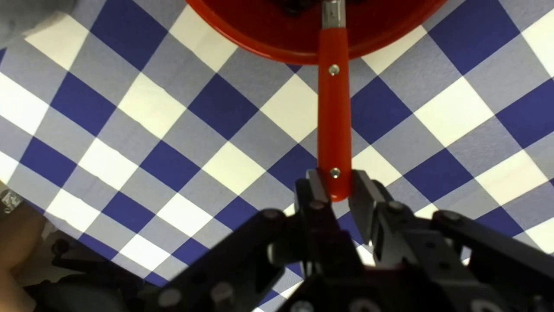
Judging by the image, how wide do you think the handle is?
roughly 1.7 cm
Judging from the image, how far is the red bowl @ <275, 35> from the handle @ <333, 88>?
It comes to 5.1 cm.
distance camera the handle
Maybe 16.0 cm.
distance from camera to the red bowl?
Close to 18.2 cm.
